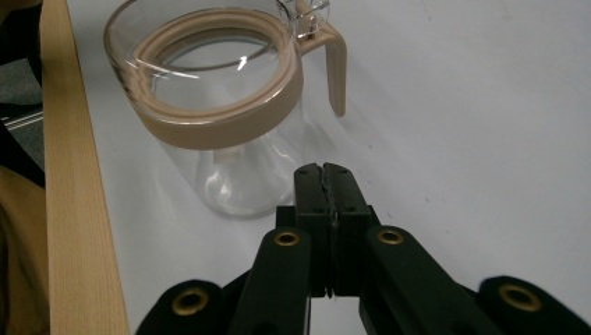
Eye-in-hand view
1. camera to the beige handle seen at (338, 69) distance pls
170 millimeters or so.
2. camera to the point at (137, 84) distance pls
126 millimeters or so.
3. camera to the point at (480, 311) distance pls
49 millimeters or so.
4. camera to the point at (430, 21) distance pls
291 millimeters or so.
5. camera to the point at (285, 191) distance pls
199 millimeters or so.
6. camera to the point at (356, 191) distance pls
86 millimeters or so.
